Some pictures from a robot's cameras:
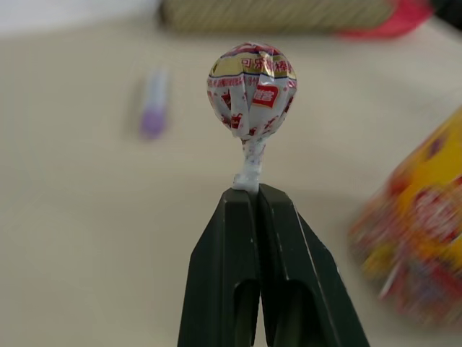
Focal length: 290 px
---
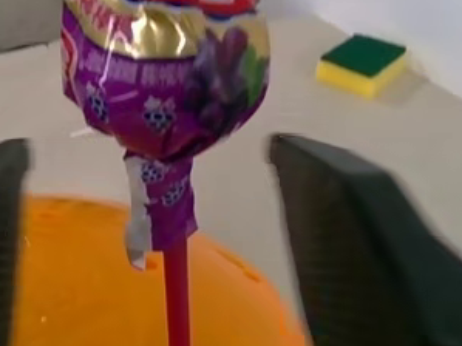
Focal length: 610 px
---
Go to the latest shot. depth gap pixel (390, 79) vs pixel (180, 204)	613 mm.
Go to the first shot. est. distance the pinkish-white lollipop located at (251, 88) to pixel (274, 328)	68 mm.
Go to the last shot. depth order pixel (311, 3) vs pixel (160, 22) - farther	Pixel (311, 3).
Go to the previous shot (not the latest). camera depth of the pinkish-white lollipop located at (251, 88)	91 mm.
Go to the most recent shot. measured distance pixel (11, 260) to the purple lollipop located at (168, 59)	36 mm.
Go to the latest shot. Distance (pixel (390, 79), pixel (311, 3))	228 mm.
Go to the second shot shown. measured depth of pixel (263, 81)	98 mm.
